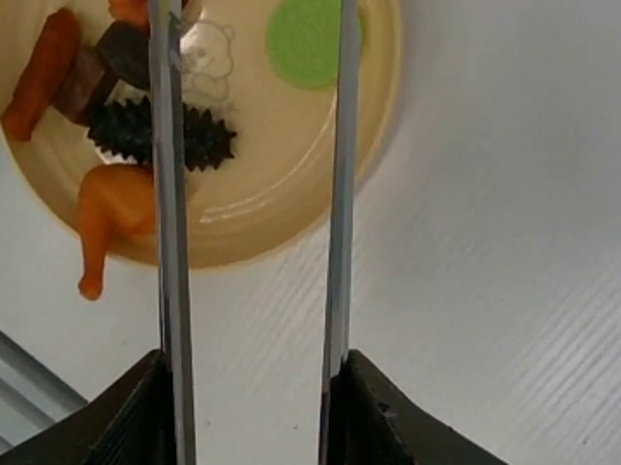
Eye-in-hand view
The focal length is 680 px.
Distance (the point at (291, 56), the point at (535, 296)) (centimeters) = 15.5
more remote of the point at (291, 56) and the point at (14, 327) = point at (14, 327)
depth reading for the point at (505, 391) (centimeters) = 31.8
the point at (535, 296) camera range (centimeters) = 31.2
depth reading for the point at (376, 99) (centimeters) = 30.2
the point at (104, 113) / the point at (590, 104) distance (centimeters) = 22.0
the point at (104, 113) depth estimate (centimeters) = 32.3
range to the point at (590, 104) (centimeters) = 30.1
